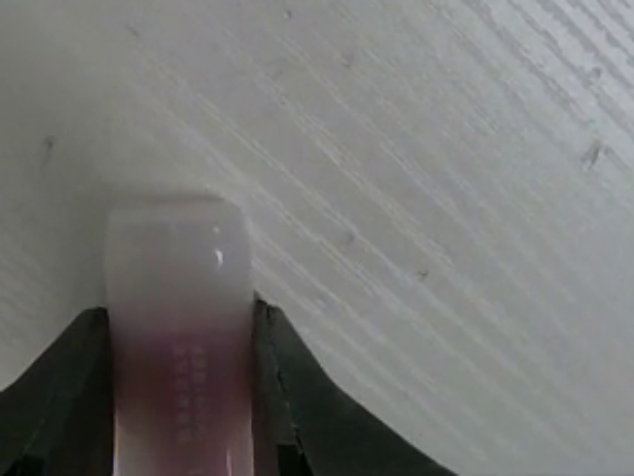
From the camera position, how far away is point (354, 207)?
14.8 centimetres

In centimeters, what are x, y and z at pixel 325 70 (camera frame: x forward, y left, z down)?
(14.0, -0.1, -2.7)

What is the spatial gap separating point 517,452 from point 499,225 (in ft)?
0.14

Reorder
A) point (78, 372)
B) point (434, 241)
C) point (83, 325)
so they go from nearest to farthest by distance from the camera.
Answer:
point (78, 372) < point (83, 325) < point (434, 241)

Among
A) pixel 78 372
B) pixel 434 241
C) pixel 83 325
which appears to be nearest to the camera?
pixel 78 372

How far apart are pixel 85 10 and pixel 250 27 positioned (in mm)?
26

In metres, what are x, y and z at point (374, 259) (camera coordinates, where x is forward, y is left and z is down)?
(0.151, -0.009, 0.003)

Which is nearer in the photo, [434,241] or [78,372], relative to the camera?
[78,372]

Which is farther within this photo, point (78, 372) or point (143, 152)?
point (143, 152)

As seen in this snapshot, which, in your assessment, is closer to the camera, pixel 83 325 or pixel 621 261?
pixel 83 325

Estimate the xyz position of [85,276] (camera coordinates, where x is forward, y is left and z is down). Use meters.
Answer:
(0.146, 0.039, 0.007)

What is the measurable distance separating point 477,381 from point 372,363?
0.062 feet

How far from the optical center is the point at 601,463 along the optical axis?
0.550 feet

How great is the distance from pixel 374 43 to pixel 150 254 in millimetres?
50

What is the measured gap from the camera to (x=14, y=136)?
13.8 centimetres

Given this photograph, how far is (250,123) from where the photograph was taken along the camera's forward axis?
5.57 inches

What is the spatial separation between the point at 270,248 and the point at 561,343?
5.4 cm

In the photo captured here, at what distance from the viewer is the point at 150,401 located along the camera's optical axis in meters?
0.15

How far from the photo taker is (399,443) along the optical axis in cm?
9.1

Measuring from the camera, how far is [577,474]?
16.8 centimetres

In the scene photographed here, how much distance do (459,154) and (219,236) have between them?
1.63 inches

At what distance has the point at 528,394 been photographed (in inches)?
6.36

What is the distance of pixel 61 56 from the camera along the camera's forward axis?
135 mm
